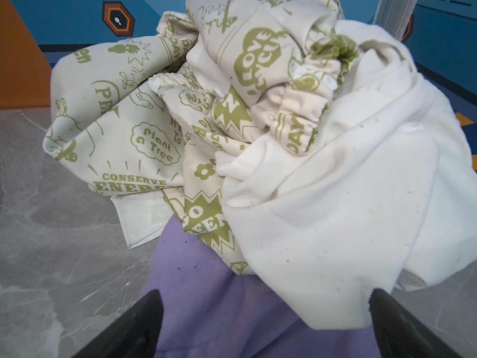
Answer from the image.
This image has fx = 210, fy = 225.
[INFO] the cloth at (230,327) left or right of hand: left
[INFO] the cloth at (230,327) vertical alignment error from the gripper's centerline, hand camera: down 2.4 inches
[INFO] the cloth at (230,327) forward offset from fingertips along the tool axis: 0.9 inches
